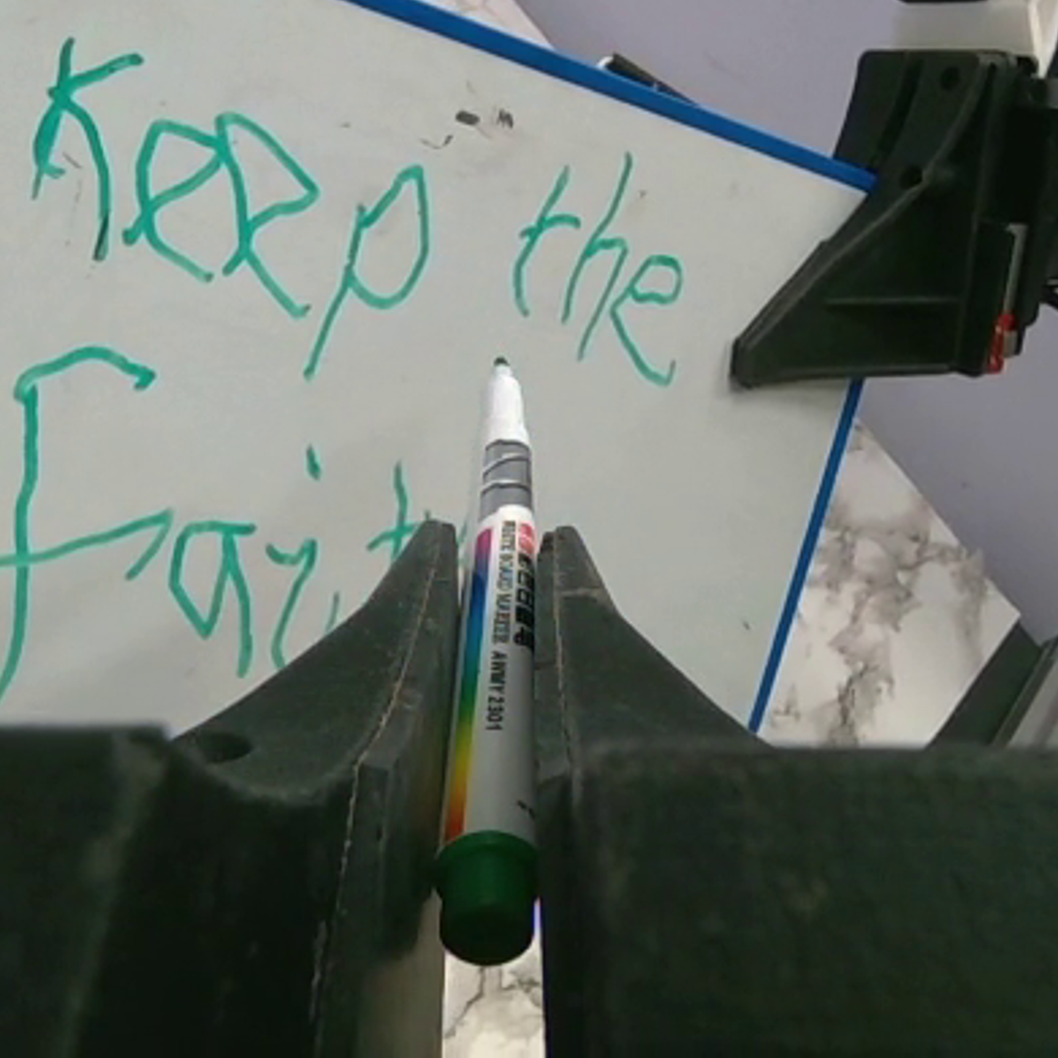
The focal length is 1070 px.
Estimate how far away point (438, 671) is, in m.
0.104
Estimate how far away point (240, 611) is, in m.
0.258
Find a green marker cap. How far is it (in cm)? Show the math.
Location: (484, 874)
Endpoints: (486, 834), (486, 964)
Apparent size = 964 - 834 = 130 px
Actual size ~ 1.1 cm
Depth = focal length * actual size / apparent size = 1070 * 1.1 / 130 = 9.1 cm
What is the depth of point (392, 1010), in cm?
7.9
